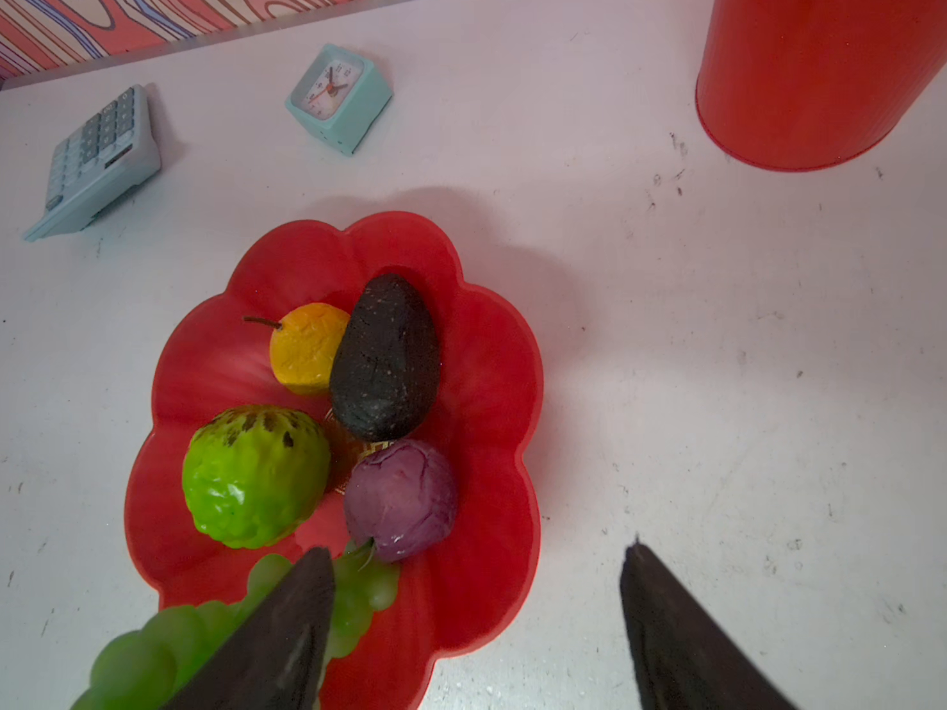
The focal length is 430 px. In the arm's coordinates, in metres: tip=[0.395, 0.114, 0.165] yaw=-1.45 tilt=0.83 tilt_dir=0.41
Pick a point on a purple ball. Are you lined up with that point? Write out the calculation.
Purple ball: at (402, 497)
Going straight down, the gripper lands at: (543, 523)
Gap right in the image ≈ -0.066 m
Gap up in the image ≈ 0.010 m
Image right, in the arm's axes = (cos(yaw), sin(yaw)) = (cos(-1.45), sin(-1.45)) = (0.121, -0.993)
Image up, in the arm's axes = (-sin(yaw), cos(yaw)) = (0.993, 0.121)
Move = gap right × image right + gap up × image up = -0.066 × (0.121, -0.993) + 0.010 × (0.993, 0.121) = (0.002, 0.067) m
Goal = tip + move = (0.395, 0.114) + (0.002, 0.067) = (0.397, 0.181) m
Length of the move = √(0.002² + 0.067²) = 0.067 m
Lined up (within 0.02 m)? 0.067 ≥ 0.02, so no
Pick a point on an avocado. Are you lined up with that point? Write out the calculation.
Avocado: at (384, 361)
Going straight down, the gripper lands at: (543, 523)
Gap right in the image ≈ -0.077 m
Gap up in the image ≈ 0.071 m
Image right, in the arm's axes = (cos(yaw), sin(yaw)) = (cos(-1.45), sin(-1.45)) = (0.121, -0.993)
Image up, in the arm's axes = (-sin(yaw), cos(yaw)) = (0.993, 0.121)
Move = gap right × image right + gap up × image up = -0.077 × (0.121, -0.993) + 0.071 × (0.993, 0.121) = (0.061, 0.085) m
Goal = tip + move = (0.395, 0.114) + (0.061, 0.085) = (0.456, 0.199) m
Length of the move = √(0.061² + 0.085²) = 0.105 m
Lined up (within 0.02 m)? 0.105 ≥ 0.02, so no
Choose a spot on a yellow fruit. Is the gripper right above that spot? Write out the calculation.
Yellow fruit: at (306, 343)
Going straight down, the gripper lands at: (543, 523)
Gap right in the image ≈ -0.130 m
Gap up in the image ≈ 0.085 m
Image right, in the arm's axes = (cos(yaw), sin(yaw)) = (cos(-1.45), sin(-1.45)) = (0.121, -0.993)
Image up, in the arm's axes = (-sin(yaw), cos(yaw)) = (0.993, 0.121)
Move = gap right × image right + gap up × image up = -0.130 × (0.121, -0.993) + 0.085 × (0.993, 0.121) = (0.069, 0.139) m
Goal = tip + move = (0.395, 0.114) + (0.069, 0.139) = (0.464, 0.253) m
Length of the move = √(0.069² + 0.139²) = 0.155 m
Lined up (within 0.02 m)? 0.155 ≥ 0.02, so no
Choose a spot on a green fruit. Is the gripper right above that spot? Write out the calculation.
Green fruit: at (255, 473)
Going straight down, the gripper lands at: (543, 523)
Gap right in the image ≈ -0.140 m
Gap up in the image ≈ 0.020 m
Image right, in the arm's axes = (cos(yaw), sin(yaw)) = (cos(-1.45), sin(-1.45)) = (0.121, -0.993)
Image up, in the arm's axes = (-sin(yaw), cos(yaw)) = (0.993, 0.121)
Move = gap right × image right + gap up × image up = -0.140 × (0.121, -0.993) + 0.020 × (0.993, 0.121) = (0.003, 0.141) m
Goal = tip + move = (0.395, 0.114) + (0.003, 0.141) = (0.398, 0.255) m
Length of the move = √(0.003² + 0.141²) = 0.141 m
Lined up (within 0.02 m)? 0.141 ≥ 0.02, so no
